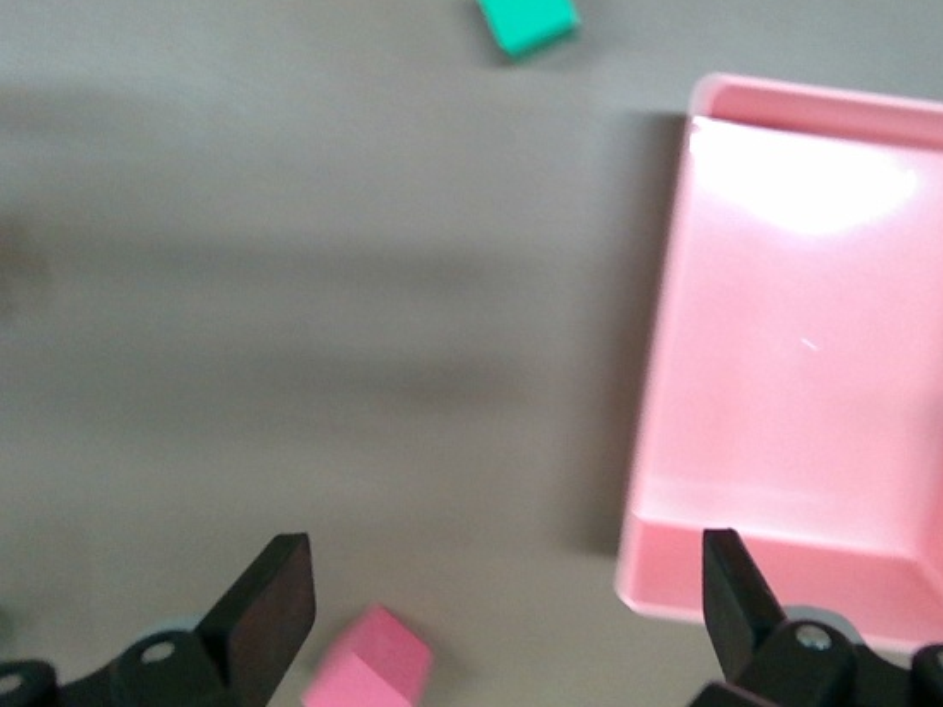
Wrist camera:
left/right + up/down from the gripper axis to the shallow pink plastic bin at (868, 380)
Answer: Right: 24.3 cm, down: 3.6 cm
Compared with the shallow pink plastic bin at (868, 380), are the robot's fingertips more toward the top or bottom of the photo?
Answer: Bottom
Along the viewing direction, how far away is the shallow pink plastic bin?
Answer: Around 47.7 cm
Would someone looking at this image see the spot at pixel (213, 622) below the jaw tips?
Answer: Yes
